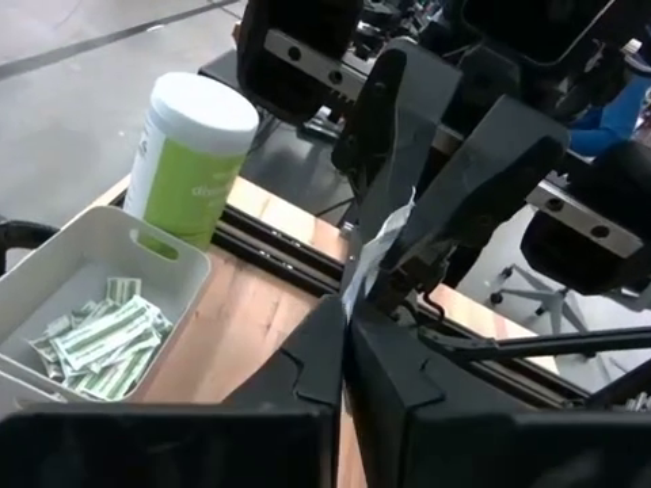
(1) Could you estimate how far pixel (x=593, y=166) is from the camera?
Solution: Pixel (x=593, y=166) sits about 174 millimetres away.
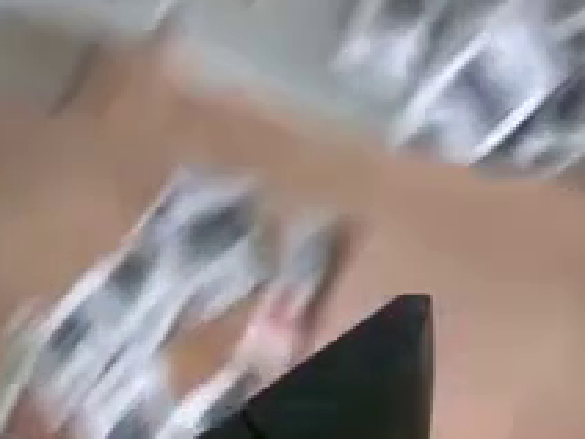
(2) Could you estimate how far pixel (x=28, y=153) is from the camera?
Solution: Pixel (x=28, y=153) sits about 569 millimetres away.
